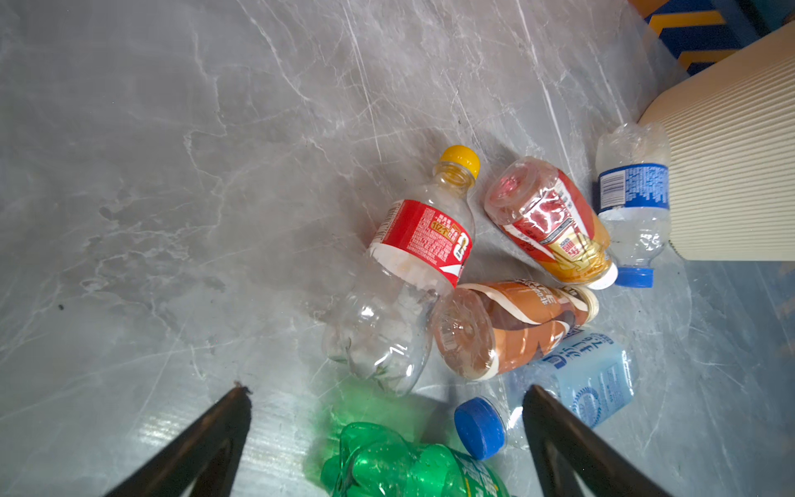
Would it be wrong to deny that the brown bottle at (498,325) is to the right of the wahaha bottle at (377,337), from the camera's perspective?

yes

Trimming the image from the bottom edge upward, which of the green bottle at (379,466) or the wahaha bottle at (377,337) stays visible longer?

the wahaha bottle

